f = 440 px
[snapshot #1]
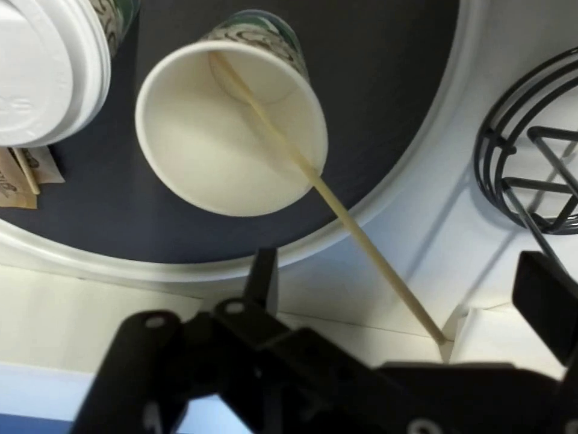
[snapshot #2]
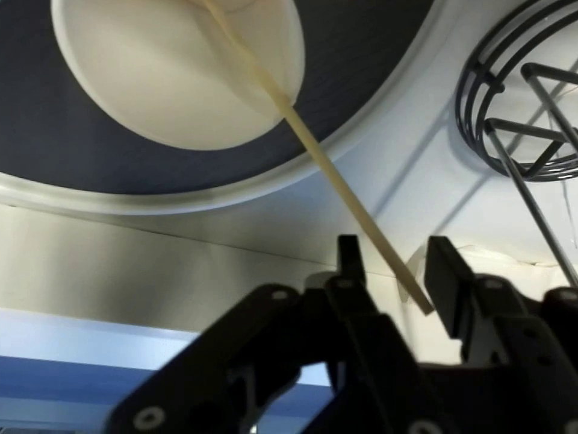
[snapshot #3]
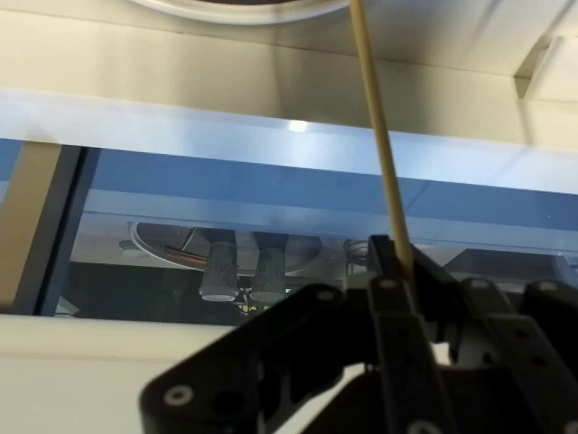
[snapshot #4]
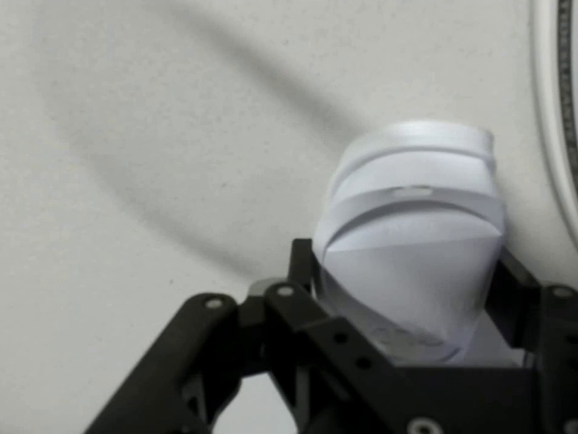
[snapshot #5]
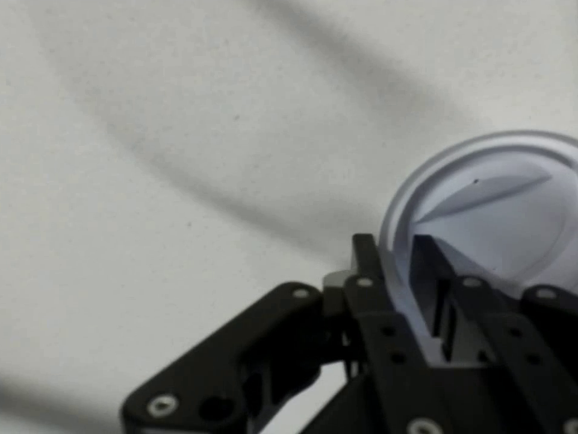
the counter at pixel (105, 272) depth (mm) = 190
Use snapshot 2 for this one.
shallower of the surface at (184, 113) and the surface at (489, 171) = surface at (184, 113)
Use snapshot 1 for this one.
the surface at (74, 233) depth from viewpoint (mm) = 407
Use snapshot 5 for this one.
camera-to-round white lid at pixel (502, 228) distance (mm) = 164
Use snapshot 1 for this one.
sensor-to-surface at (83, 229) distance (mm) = 404
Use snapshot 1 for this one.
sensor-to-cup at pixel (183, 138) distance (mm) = 215
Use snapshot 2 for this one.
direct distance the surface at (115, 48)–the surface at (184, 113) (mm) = 35
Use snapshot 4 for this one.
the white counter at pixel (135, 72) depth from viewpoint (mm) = 144
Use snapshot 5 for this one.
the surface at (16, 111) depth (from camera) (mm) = 154
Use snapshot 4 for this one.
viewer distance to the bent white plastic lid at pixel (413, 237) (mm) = 130
